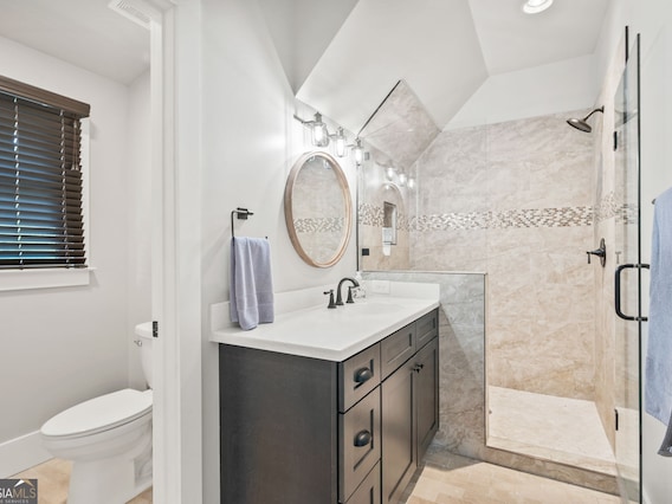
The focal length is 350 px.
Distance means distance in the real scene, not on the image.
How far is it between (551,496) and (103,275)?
2.99 metres

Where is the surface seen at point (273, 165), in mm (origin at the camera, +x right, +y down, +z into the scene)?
(-319, -448, 1831)

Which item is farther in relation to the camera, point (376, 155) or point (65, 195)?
point (376, 155)

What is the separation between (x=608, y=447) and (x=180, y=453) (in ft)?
7.68

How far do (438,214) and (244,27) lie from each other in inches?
81.5

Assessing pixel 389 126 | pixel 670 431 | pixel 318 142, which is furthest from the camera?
pixel 389 126

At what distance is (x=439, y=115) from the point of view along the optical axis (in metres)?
3.11

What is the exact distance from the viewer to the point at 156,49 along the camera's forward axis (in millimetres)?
1368

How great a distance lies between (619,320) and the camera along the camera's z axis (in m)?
1.64

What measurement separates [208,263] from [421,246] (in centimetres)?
205

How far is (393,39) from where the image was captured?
84.1 inches

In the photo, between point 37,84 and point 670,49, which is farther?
point 37,84

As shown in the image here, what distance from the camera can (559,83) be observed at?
2957mm

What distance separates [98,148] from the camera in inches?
95.4

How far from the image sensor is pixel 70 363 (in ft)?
7.46

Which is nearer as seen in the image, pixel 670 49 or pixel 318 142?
pixel 670 49

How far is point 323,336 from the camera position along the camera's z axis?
1379 millimetres

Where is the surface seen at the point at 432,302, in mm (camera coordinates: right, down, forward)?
(594, 309, 2170)

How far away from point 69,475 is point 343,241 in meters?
2.09

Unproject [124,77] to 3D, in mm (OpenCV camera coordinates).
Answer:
(-1461, -1208, 2474)

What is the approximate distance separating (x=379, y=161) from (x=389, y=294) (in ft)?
3.46

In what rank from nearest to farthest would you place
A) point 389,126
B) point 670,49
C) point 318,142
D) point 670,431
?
point 670,431 < point 670,49 < point 318,142 < point 389,126

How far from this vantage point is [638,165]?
1.12m
